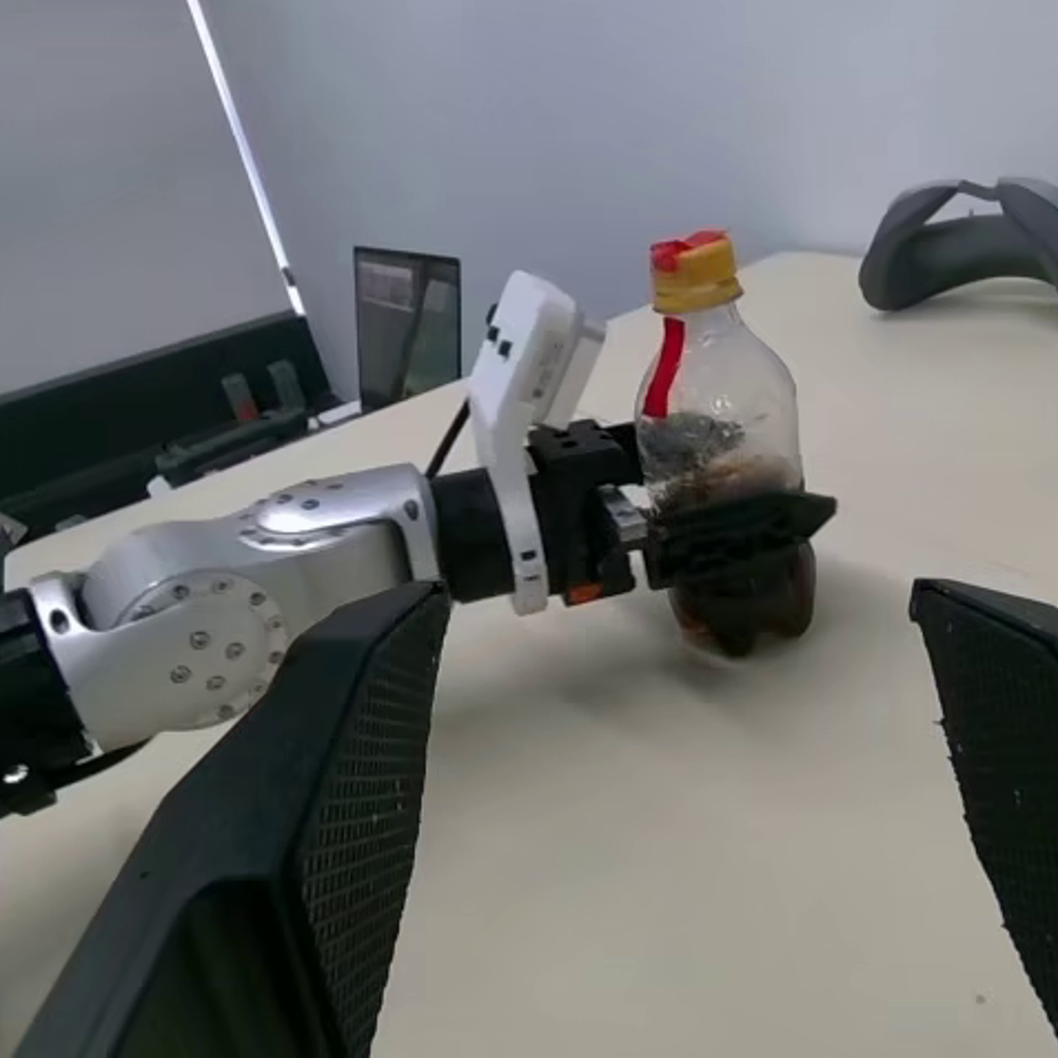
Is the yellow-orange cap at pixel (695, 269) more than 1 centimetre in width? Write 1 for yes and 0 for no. 1
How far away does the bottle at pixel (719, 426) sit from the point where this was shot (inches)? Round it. Approximately 12 inches.
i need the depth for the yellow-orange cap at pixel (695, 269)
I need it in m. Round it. 0.28 metres, roughly.
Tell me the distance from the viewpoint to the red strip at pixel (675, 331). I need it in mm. The camera is 303 millimetres from the red strip at pixel (675, 331).
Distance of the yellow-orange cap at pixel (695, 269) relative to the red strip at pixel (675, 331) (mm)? Straight line: 25 millimetres.
